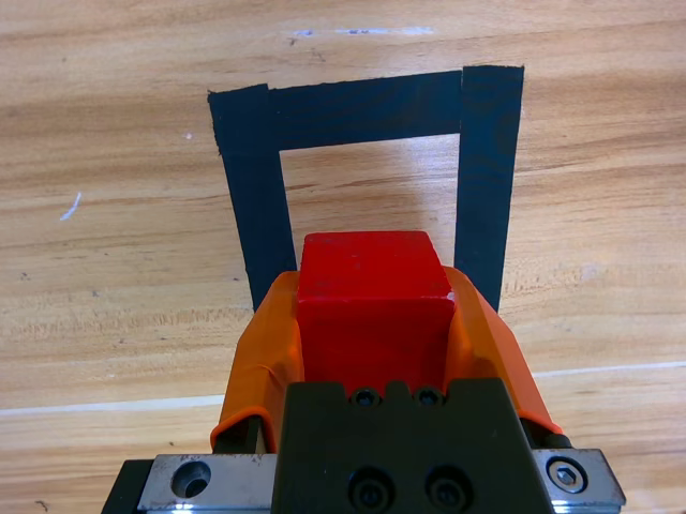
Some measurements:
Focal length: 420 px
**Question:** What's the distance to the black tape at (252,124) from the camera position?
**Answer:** The black tape at (252,124) sits 14.2 centimeters from the camera.

